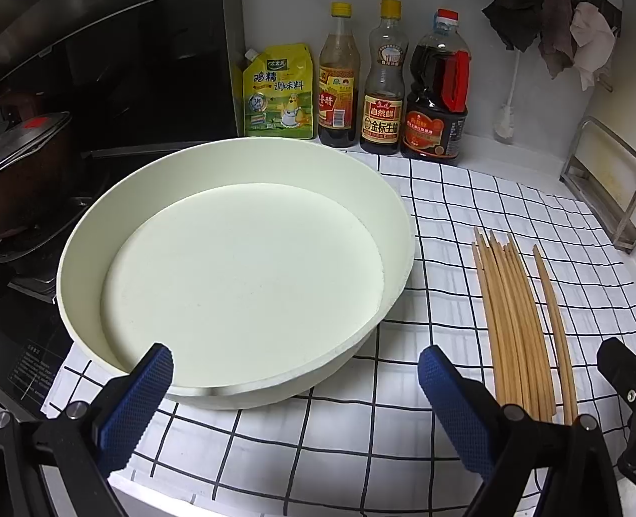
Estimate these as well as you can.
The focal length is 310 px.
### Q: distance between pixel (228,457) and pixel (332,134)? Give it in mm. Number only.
462

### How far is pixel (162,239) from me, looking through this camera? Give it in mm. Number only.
280

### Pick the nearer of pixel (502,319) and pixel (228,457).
pixel (228,457)

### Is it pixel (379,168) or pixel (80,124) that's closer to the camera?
pixel (379,168)

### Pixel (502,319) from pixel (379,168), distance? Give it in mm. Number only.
258

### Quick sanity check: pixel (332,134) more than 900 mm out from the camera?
no

